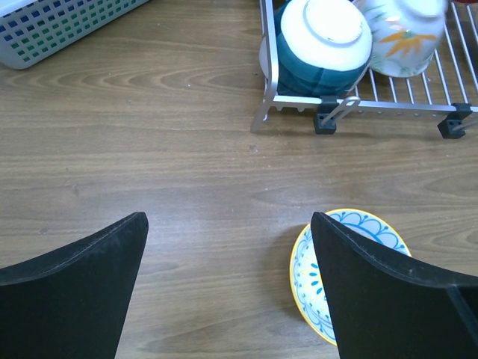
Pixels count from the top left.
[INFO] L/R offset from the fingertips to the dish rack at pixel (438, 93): 281 millimetres to the right
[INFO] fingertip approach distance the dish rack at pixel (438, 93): 272 millimetres
